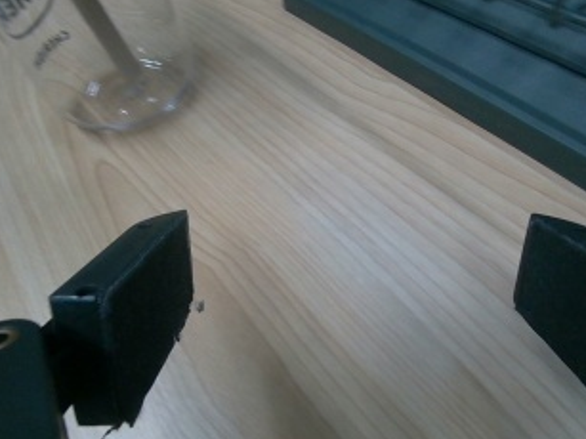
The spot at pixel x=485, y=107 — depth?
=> The depth is 6.5 inches.
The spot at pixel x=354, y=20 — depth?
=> The depth is 8.3 inches.
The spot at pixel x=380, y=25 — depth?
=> The depth is 7.9 inches.
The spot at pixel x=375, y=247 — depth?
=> The depth is 5.7 inches.
